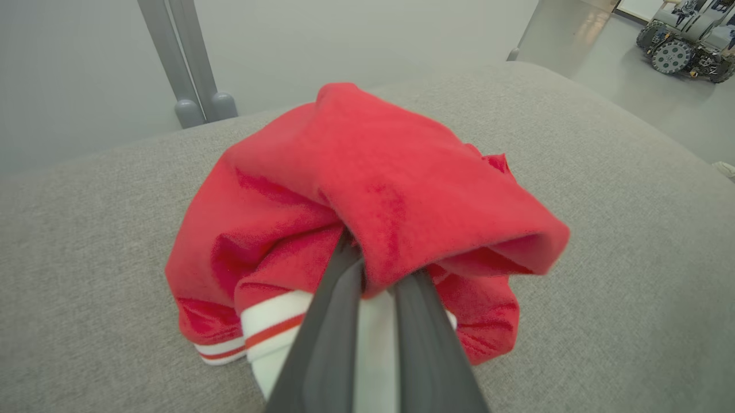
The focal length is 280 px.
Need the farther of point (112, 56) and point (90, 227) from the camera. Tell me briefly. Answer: Looks like point (112, 56).
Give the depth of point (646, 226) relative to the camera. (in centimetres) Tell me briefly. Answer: Roughly 26.6 centimeters.
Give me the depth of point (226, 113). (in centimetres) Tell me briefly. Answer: The camera is 56.6 centimeters from point (226, 113).
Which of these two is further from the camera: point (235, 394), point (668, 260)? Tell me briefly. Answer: Point (668, 260), I'd say.
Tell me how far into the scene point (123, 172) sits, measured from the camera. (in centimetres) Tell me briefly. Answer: It's 23.2 centimeters away.
